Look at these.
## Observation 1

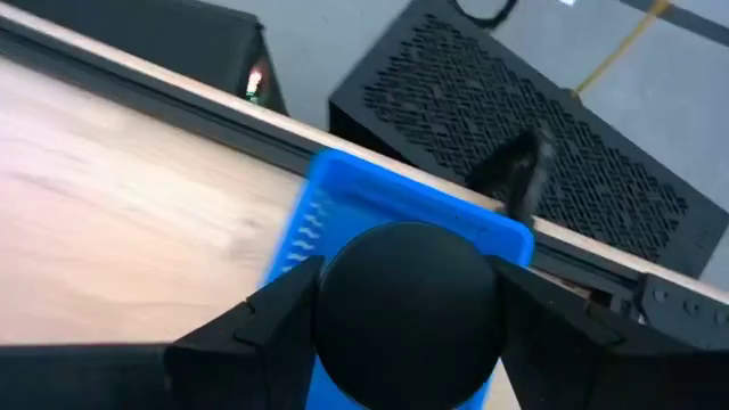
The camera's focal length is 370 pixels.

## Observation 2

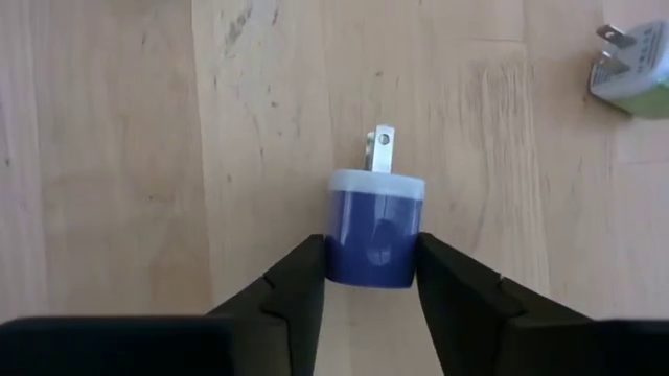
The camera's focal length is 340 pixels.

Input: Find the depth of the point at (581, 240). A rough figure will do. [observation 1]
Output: 9 inches
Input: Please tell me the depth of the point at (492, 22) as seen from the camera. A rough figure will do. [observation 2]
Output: 6 inches
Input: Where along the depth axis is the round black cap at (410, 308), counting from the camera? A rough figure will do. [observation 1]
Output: 3 inches
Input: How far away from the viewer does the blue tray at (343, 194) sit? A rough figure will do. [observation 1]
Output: 9 inches
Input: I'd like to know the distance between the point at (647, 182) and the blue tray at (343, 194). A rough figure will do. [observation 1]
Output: 22 inches
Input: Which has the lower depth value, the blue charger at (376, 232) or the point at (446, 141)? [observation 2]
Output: The blue charger at (376, 232)
